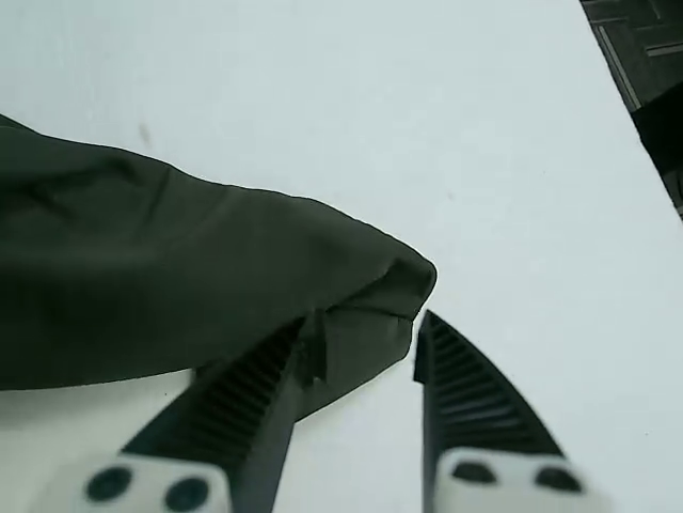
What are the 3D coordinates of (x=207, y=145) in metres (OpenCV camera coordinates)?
(-0.084, -0.065, 0.281)

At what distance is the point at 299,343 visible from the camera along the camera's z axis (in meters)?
0.119

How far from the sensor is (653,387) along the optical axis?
335mm

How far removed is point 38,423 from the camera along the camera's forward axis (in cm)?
22.4

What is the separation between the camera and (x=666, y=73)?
4.817ft

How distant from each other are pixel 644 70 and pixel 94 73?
1.616 meters

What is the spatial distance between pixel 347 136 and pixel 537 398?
206 mm

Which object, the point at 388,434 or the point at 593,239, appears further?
the point at 593,239

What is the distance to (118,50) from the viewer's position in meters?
0.279

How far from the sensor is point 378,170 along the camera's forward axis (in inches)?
12.25

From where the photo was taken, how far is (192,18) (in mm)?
298

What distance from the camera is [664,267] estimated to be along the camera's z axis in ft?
1.201

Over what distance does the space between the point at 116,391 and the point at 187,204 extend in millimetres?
98

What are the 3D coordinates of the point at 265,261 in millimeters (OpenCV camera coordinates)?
(-46, 2, 251)

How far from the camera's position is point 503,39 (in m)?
0.374

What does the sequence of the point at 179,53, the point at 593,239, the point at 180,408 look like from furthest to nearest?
the point at 593,239
the point at 179,53
the point at 180,408

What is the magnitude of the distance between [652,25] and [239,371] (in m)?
1.862

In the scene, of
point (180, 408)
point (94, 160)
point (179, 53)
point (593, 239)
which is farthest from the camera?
point (593, 239)

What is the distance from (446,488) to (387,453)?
0.209m

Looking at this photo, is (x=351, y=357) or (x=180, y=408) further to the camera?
(x=351, y=357)

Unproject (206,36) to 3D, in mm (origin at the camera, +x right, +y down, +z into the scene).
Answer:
(-90, -135, 298)

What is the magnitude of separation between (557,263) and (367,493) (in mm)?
198

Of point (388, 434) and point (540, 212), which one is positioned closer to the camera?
point (388, 434)
